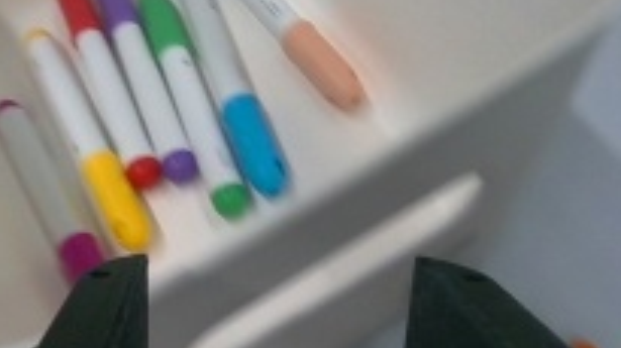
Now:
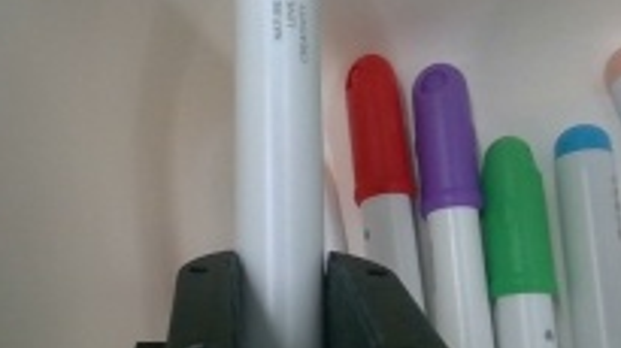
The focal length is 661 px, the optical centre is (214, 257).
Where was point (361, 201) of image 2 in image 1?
[75, 40]
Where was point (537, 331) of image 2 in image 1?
[180, 61]
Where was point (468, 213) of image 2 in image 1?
[132, 25]
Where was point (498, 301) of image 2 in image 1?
[158, 57]
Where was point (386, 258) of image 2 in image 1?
[94, 59]
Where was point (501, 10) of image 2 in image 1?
out of view
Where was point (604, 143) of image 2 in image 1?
out of view
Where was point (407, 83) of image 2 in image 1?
out of view
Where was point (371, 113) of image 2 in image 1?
out of view
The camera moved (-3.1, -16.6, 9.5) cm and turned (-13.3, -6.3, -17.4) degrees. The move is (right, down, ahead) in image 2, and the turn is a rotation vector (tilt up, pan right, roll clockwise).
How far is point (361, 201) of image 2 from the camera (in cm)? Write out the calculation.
In image 1: (75, 40)
Lens distortion: small
With the camera's turn undone = (75, 40) rotated by (13.3, 6.3, 17.4) degrees = (240, -167)
Shift in y = -167 − 201 = -368 px
Pixels from centre = -167 − 257 = -424 px
Depth = (focal length × move down − pixels from centre × move ahead) / shift = (661 × (-16.6) − (-424) × 9.5) / (-368) = (-10972.6 − (-4028)) / (-368) = -6944.6 / (-368) = 18.9 cm
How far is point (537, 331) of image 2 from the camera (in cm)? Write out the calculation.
In image 1: (180, 61)
Lens distortion: small
With the camera's turn undone = (180, 61) rotated by (13.3, 6.3, 17.4) degrees = (344, -111)
Shift in y = -111 − 331 = -442 px
Pixels from centre = -111 − 257 = -368 px
Depth = (focal length × move down − pixels from centre × move ahead) / shift = (661 × (-16.6) − (-368) × 9.5) / (-442) = (-10972.6 − (-3496)) / (-442) = -7476.6 / (-442) = 16.9 cm
